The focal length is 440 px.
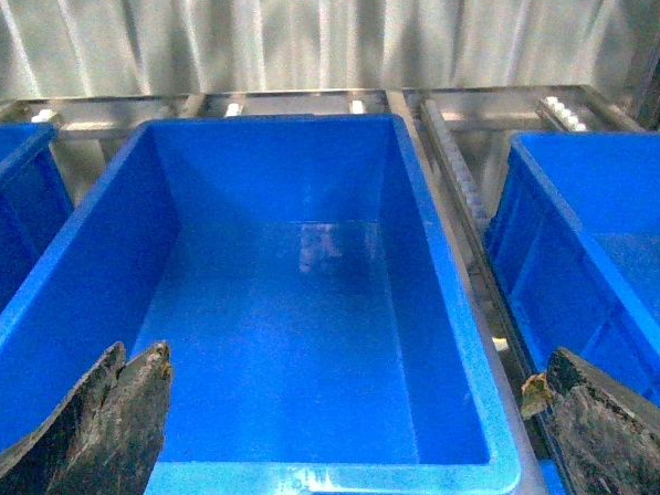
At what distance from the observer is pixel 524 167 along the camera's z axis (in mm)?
539

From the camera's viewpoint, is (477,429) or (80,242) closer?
(477,429)

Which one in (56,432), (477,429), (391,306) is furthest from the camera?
(391,306)

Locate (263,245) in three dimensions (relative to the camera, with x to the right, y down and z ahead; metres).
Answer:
(-0.103, -0.002, 0.683)

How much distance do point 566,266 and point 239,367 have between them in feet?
1.182

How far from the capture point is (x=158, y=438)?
0.308ft

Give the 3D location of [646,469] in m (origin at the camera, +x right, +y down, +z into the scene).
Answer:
(0.052, 0.037, 0.072)

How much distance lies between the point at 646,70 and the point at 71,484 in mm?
1212

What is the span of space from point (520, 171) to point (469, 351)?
1.107 ft

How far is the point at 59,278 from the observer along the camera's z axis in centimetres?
37.4

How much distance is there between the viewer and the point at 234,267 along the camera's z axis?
0.639m

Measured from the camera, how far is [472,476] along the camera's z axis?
9.03 inches

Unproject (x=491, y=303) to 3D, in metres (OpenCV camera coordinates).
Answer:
(0.211, 0.073, 0.578)

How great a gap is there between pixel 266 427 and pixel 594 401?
0.397 m

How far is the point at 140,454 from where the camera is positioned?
0.281 feet

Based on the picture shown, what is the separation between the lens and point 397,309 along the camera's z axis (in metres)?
0.542

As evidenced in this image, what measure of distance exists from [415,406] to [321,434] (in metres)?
0.096

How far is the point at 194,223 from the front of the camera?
2.344 feet

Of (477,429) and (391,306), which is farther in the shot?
(391,306)

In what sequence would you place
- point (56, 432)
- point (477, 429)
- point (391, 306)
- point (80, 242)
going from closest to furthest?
point (56, 432)
point (477, 429)
point (80, 242)
point (391, 306)

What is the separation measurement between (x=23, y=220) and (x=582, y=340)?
66.0cm

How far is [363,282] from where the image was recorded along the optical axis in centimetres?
61.4

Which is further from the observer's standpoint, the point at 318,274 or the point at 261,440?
the point at 318,274
